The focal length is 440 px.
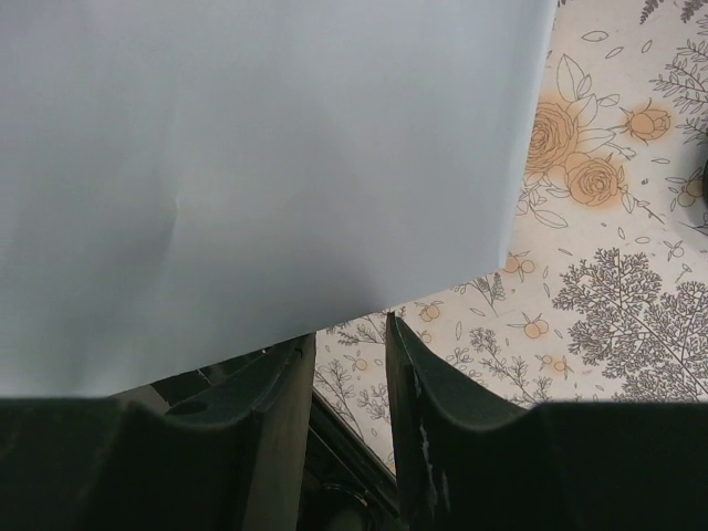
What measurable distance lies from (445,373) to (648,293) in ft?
0.748

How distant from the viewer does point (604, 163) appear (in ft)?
0.809

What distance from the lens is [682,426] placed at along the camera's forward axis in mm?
33

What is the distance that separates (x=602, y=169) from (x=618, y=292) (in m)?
0.076

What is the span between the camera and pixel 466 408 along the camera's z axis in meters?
0.073

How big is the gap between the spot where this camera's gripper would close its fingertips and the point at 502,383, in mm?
192

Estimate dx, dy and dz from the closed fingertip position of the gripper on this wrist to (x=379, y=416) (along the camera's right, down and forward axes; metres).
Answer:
(0.021, 0.093, 0.185)

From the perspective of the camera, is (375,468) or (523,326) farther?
(375,468)

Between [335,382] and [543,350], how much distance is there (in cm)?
15.2

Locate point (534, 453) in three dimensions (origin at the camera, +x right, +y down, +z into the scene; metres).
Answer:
(0.014, 0.015, 0.035)

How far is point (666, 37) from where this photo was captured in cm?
22.4

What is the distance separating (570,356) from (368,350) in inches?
5.36

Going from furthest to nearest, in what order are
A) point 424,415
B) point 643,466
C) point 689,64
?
point 689,64 > point 424,415 > point 643,466

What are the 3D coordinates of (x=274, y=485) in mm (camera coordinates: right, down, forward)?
(-14, 37, 74)

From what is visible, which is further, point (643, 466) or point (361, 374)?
point (361, 374)

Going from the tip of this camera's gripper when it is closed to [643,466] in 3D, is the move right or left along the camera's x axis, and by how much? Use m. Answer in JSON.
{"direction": "right", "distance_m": 0.022}

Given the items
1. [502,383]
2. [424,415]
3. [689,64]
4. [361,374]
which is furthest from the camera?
[361,374]

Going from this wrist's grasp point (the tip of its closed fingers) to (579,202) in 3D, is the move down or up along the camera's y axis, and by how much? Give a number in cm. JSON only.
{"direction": "up", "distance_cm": 5.9}

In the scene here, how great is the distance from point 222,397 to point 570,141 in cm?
24.5

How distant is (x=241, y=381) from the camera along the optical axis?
9.0 centimetres

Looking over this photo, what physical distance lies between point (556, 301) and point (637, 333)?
5.2 centimetres

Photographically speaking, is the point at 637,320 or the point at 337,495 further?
the point at 337,495

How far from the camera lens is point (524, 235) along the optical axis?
26.9cm

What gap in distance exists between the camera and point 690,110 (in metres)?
0.229

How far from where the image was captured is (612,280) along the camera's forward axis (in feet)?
0.861

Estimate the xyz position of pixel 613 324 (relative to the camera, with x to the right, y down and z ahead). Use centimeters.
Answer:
(16.2, 3.4, 26.9)

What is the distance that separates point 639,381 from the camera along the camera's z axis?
275 mm
